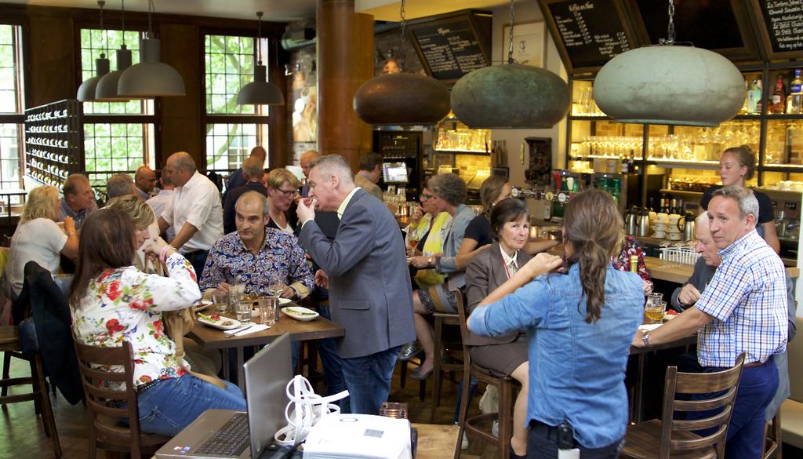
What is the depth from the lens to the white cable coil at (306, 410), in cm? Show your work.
Edge pixels: (305, 377), (282, 446)
Actual size parallel to the image plane ~ 21.1 cm
Apparent size = sqrt((305 - 282)**2 + (446 - 377)**2) = 73 px
Focal length ~ 830 px
Distance = focal length * actual size / apparent size = 830 * 21.1 / 73 = 239.9 cm
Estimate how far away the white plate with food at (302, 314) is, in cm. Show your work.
Edge pixels: (281, 308), (317, 317)
Actual size parallel to the image plane ~ 19.1 cm
Apparent size = sqrt((317 - 281)**2 + (317 - 308)**2) = 37 px
Distance = focal length * actual size / apparent size = 830 * 19.1 / 37 = 428.5 cm
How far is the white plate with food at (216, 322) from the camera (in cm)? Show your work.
Edge pixels: (198, 316), (239, 327)
Actual size parallel to the image plane ~ 20.7 cm
Apparent size = sqrt((239 - 198)**2 + (327 - 316)**2) = 42 px
Distance = focal length * actual size / apparent size = 830 * 20.7 / 42 = 409.1 cm
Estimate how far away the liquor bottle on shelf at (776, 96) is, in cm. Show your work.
Edge pixels: (780, 75), (775, 114)
Actual size parallel to the image plane ~ 33.3 cm
Apparent size = sqrt((780 - 775)**2 + (114 - 75)**2) = 39 px
Distance = focal length * actual size / apparent size = 830 * 33.3 / 39 = 708.7 cm
